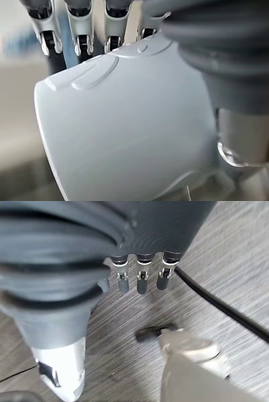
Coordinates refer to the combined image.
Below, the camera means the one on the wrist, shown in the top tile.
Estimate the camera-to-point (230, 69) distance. 6 centimetres
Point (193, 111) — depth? 9 centimetres
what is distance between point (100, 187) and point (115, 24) 10 centimetres
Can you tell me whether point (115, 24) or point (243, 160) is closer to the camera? point (243, 160)
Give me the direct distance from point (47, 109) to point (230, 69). 7 centimetres
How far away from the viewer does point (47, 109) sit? 8 centimetres
